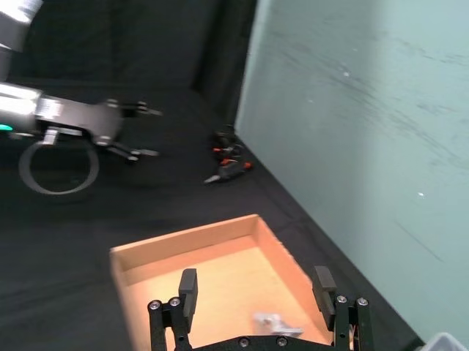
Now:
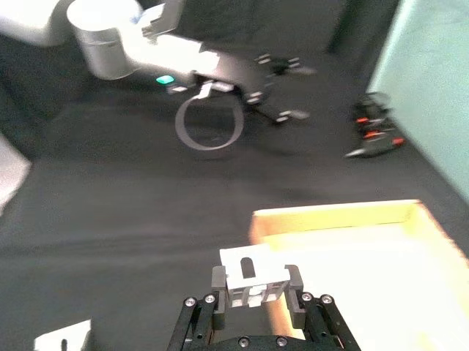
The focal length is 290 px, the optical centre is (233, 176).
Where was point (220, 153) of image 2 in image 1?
[80, 194]
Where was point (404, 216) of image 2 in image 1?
[251, 229]
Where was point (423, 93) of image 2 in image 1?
[274, 121]
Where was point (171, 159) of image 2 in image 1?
[19, 208]
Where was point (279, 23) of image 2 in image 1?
[142, 63]
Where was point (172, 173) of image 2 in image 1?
[20, 224]
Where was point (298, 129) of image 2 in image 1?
[161, 163]
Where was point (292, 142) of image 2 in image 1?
[155, 175]
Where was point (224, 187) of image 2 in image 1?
[83, 229]
